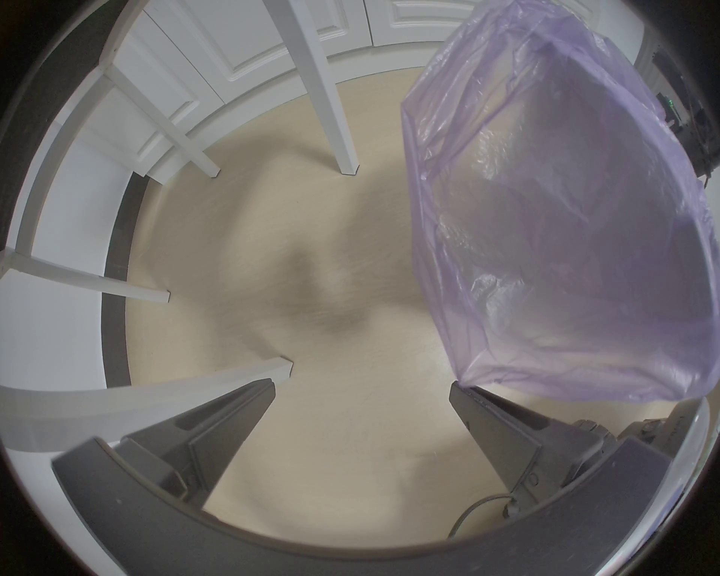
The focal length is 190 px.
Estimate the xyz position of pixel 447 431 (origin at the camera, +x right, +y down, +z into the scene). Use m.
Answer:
(0.117, 0.191, 0.209)

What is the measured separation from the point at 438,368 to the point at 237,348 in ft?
1.022

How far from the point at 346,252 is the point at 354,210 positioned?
0.070 metres

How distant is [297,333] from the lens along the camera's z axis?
27.0cm

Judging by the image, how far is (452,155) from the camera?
0.850 ft

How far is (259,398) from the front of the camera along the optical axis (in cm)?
7.7

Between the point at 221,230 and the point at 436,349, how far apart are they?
17.38 inches

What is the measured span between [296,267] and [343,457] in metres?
0.294

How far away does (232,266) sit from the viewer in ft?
1.030

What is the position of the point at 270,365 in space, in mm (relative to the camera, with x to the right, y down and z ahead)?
(-113, 98, 225)

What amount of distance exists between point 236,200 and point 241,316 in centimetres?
24.3

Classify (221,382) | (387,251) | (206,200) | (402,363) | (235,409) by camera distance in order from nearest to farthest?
(235,409) → (221,382) → (402,363) → (387,251) → (206,200)

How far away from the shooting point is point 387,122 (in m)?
0.308

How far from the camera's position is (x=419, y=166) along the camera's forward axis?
26.8 centimetres

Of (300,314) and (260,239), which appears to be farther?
(260,239)

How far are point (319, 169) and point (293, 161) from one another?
72mm

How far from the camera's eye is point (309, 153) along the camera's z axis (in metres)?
0.326

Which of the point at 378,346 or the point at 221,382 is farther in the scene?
the point at 378,346

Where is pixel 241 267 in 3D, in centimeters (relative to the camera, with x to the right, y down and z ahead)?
(-20.8, -3.7, 30.9)

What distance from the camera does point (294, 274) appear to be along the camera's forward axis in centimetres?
28.5

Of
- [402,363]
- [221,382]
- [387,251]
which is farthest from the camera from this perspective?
[387,251]

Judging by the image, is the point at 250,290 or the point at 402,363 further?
the point at 250,290

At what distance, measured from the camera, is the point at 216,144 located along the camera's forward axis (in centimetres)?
41.6
